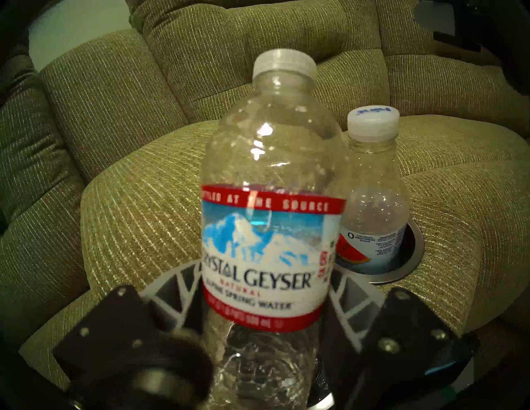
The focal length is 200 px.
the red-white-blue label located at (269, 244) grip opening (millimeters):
54
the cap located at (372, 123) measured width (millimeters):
33
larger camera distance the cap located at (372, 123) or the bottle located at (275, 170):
cap
